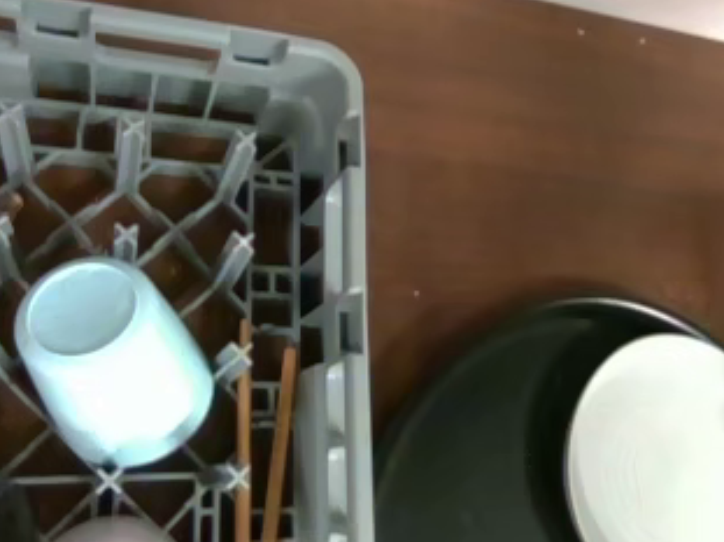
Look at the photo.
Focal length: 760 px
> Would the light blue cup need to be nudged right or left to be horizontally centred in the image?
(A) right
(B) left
A
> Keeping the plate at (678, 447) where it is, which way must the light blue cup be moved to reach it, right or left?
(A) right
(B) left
A
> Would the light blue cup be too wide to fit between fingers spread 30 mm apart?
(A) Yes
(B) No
A
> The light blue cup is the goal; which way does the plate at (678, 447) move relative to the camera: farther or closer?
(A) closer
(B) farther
A
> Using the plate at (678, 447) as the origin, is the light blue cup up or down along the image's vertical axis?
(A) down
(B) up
B
